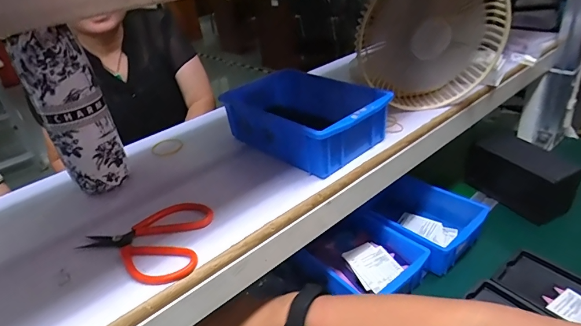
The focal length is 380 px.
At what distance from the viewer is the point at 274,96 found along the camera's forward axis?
560 millimetres

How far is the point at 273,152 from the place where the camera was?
1.589 feet

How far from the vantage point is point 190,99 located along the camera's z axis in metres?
1.009

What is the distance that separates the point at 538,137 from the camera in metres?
0.829

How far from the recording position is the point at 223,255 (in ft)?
1.139

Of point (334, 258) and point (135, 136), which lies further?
point (135, 136)

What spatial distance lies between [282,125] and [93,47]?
695 mm

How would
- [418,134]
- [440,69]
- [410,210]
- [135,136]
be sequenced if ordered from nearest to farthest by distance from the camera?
[418,134] → [440,69] → [410,210] → [135,136]

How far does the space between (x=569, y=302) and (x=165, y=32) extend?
0.970 meters

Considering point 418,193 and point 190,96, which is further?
point 190,96

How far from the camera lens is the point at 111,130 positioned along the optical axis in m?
0.437

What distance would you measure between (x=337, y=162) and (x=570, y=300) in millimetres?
384

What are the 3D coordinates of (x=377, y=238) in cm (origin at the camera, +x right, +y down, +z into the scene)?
(13.8, 11.9, 59.8)

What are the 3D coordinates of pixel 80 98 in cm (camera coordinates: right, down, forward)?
(-22.0, -6.8, 39.7)

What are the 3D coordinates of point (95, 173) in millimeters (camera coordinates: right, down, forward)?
(-224, 12, 434)

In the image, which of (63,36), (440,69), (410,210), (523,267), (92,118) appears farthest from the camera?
(410,210)

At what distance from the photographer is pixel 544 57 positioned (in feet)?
2.336

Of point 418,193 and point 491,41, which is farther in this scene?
point 418,193

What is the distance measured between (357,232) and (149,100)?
657mm

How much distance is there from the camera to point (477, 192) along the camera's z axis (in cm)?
73.9

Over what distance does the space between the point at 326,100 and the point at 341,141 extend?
0.137m

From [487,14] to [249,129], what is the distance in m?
0.358

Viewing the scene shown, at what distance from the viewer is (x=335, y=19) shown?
8.164 ft
